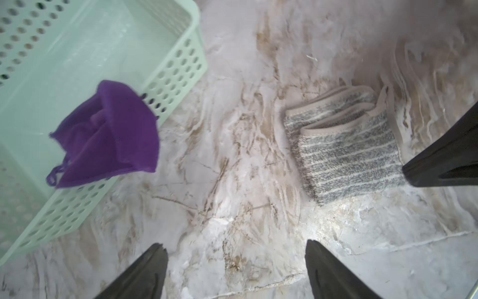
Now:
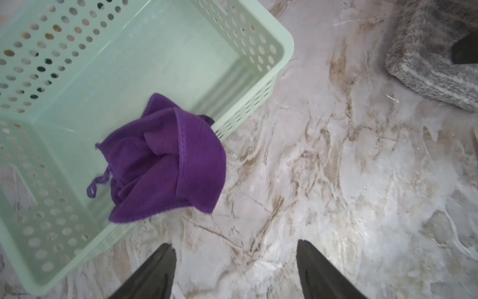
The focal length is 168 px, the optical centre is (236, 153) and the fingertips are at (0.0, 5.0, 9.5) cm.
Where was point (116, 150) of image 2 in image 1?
[70, 138]
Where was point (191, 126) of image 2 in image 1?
[113, 92]
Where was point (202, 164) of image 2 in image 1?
[128, 123]
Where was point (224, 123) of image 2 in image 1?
[149, 86]
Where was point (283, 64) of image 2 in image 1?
[192, 27]
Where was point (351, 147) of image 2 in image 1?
[281, 105]
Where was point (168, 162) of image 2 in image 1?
[103, 128]
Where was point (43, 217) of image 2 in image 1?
[9, 213]
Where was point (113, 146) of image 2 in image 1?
[67, 134]
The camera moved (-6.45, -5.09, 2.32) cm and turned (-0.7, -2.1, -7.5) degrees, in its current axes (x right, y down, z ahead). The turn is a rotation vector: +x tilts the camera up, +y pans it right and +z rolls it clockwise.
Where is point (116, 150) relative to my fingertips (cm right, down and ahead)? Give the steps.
Match in image 1: (70, 138)
Lens distortion: small
With the camera's turn undone = (70, 138) rotated by (0.7, 2.1, 7.5) degrees = (85, 116)
Disparity in y = 116 - 150 = -34 px
Pixels from centre = 116 - 153 = -37 px
Depth = (focal length × move down - pixels from centre × move ahead) / disparity = (168 × (-5.09) - (-37) × 2.32) / (-34) = (-855.12 - (-85.84)) / (-34) = -769.28 / (-34) = 22.6 cm
Right of the camera ≈ -16.3 cm
Down from the camera ≈ -0.4 cm
From the fingertips = (right, down, depth) - fingertips = (-16.3, -0.4, 22.6) - (0.0, 5.0, 9.5) = (-16.3, -5.4, 13.1) cm
Between the fingers? no
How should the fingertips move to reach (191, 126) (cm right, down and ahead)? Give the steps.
Match in image 1: (113, 92)
Lens distortion: small
With the camera's turn undone = (113, 92) rotated by (0.7, 2.1, 7.5) degrees = (130, 76)
Disparity in x = 130 - 191 = -61 px
Pixels from centre = 130 - 236 = -106 px
Depth = (focal length × move right - pixels from centre × move ahead) / disparity = (168 × (-6.45) - (-106) × 2.32) / (-61) = (-1083.6 - (-245.92)) / (-61) = -837.68 / (-61) = 13.7 cm
Right of the camera = (x - centre x) × depth / focal length = (191 - 236) × 13.7 / 168 = -3.7 cm
Down from the camera = (y - centre y) × depth / focal length = (126 - 153) × 13.7 / 168 = -2.2 cm
From the fingertips = (right, down, depth) - fingertips = (-3.7, -2.2, 13.7) - (0.0, 5.0, 9.5) = (-3.7, -7.2, 4.2) cm
Between the fingers? no
